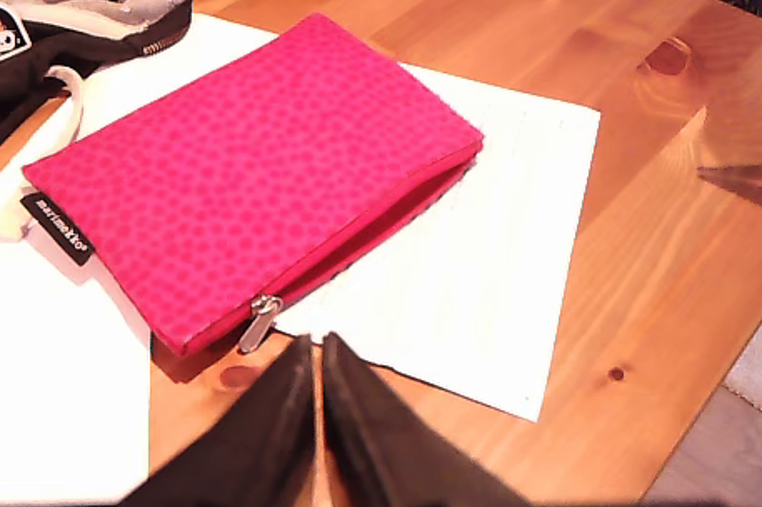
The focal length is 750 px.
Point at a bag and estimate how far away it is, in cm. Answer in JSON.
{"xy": [234, 192], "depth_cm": 36.2}
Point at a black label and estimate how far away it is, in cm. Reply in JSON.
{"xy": [40, 207], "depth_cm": 36.7}
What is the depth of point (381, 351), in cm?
34.1
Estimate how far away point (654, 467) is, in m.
0.306
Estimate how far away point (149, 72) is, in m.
0.475
